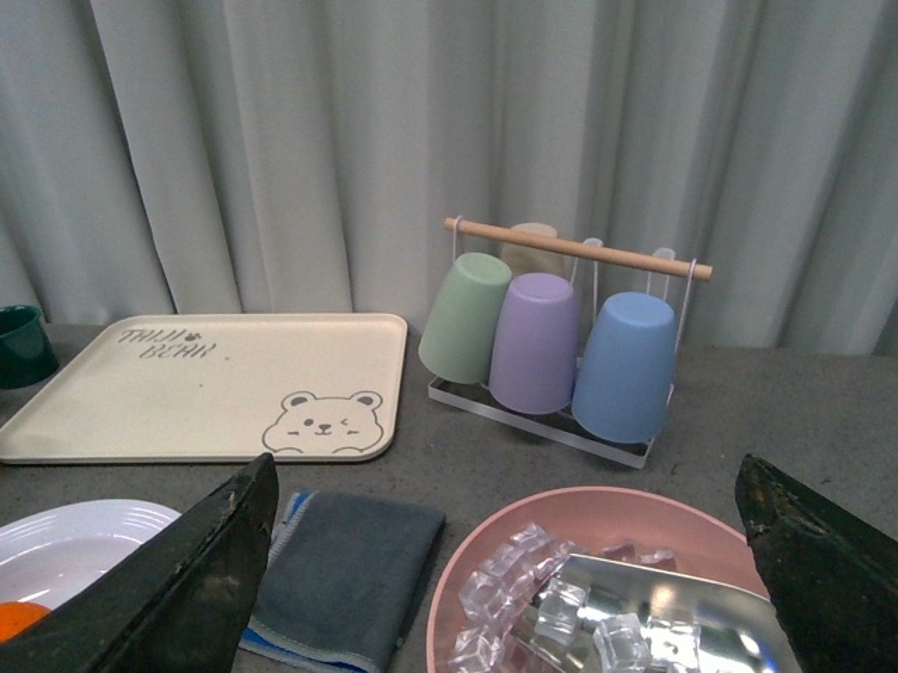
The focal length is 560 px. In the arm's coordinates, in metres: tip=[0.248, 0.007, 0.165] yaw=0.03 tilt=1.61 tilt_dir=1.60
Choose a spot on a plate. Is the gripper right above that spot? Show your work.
Plate: at (58, 550)
Where the gripper would land: below the picture
Error right in the picture ≈ -0.296 m
Error up in the picture ≈ 0.202 m
Picture right, in the arm's axes = (cos(yaw), sin(yaw)) = (cos(0.03), sin(0.03)) = (1.000, 0.030)
Picture up, in the arm's axes = (-sin(yaw), cos(yaw)) = (-0.030, 1.000)
Move = error right × picture right + error up × picture up = -0.296 × (1.000, 0.030) + 0.202 × (-0.030, 1.000) = (-0.302, 0.193) m
New position = tip + move = (0.248, 0.007) + (-0.302, 0.193) = (-0.054, 0.200) m
Distance to move = √((-0.302)² + 0.193²) = 0.358 m
Lined up (within 0.02 m)? 0.358 ≥ 0.02, so no
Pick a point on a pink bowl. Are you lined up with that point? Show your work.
Pink bowl: at (597, 518)
Where the gripper would land: below the picture
Error right in the picture ≈ 0.077 m
Error up in the picture ≈ 0.178 m
Picture right, in the arm's axes = (cos(yaw), sin(yaw)) = (cos(0.03), sin(0.03)) = (1.000, 0.030)
Picture up, in the arm's axes = (-sin(yaw), cos(yaw)) = (-0.030, 1.000)
Move = error right × picture right + error up × picture up = 0.077 × (1.000, 0.030) + 0.178 × (-0.030, 1.000) = (0.072, 0.180) m
New position = tip + move = (0.248, 0.007) + (0.072, 0.180) = (0.320, 0.187) m
Distance to move = √(0.072² + 0.180²) = 0.194 m
Lined up (within 0.02 m)? 0.194 ≥ 0.02, so no
